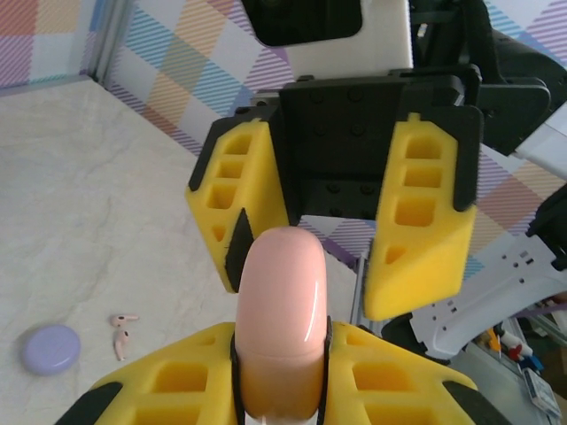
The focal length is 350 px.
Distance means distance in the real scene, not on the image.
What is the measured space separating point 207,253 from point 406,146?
1.619 feet

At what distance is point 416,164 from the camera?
0.348 ft

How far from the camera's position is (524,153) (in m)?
0.245

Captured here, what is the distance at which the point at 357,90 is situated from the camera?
13.5 centimetres

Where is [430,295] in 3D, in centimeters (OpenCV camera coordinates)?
(4.5, 2.4, 10.3)

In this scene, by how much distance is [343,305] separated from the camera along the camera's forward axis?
2.200ft

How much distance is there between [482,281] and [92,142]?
637mm

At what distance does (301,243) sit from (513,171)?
2.390 ft

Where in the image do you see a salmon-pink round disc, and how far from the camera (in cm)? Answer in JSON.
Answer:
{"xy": [282, 310], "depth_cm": 6.9}

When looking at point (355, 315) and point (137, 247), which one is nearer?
point (137, 247)

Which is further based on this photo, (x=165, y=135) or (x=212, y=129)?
(x=165, y=135)

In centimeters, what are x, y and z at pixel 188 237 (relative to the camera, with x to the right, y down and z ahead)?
(-14.8, 3.9, 57.1)

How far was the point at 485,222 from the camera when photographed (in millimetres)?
714

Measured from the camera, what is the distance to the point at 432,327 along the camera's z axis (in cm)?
45.6

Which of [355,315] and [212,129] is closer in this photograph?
[212,129]

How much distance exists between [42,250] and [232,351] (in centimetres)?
45.1

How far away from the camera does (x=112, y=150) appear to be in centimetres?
61.7

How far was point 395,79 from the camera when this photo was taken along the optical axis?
132 mm
